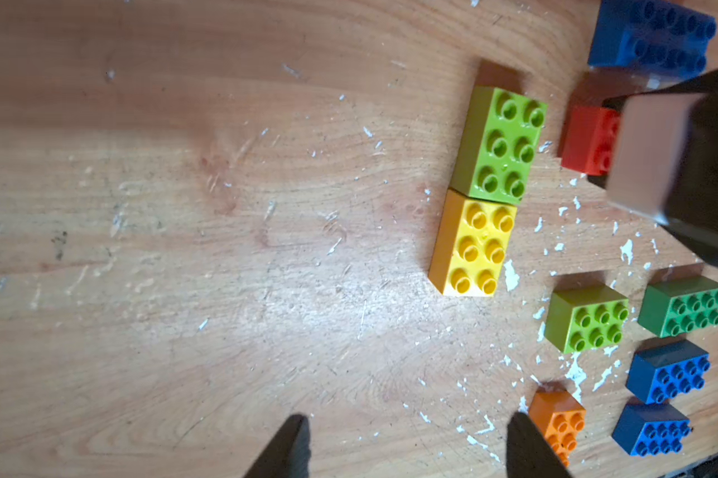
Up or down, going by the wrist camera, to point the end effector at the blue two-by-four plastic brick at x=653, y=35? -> up
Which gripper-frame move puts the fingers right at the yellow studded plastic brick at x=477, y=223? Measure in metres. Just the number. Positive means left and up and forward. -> (-0.035, +0.004, +0.103)
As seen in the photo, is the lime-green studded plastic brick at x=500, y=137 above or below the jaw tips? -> above
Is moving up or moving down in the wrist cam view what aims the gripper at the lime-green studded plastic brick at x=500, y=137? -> up
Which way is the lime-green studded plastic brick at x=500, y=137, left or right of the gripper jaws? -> right
